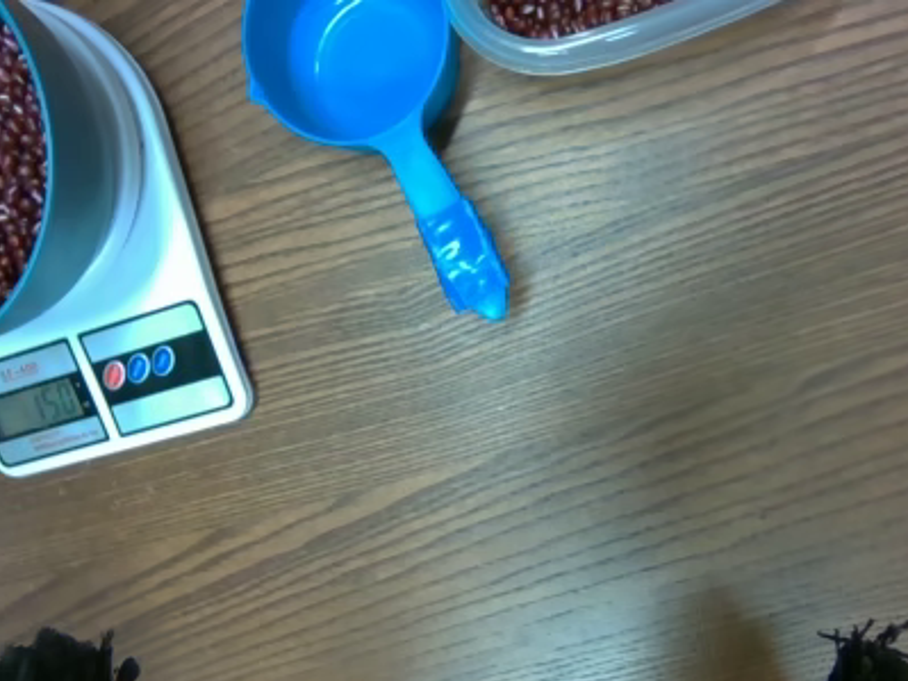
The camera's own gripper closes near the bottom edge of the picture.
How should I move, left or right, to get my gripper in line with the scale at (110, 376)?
Left

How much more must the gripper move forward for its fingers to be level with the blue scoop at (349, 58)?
30.3 cm

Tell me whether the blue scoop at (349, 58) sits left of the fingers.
Yes

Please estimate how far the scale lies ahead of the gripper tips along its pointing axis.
26.7 cm

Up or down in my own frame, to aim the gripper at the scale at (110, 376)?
Down

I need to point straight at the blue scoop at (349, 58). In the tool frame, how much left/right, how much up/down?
Left: 5.9 cm / up: 7.7 cm

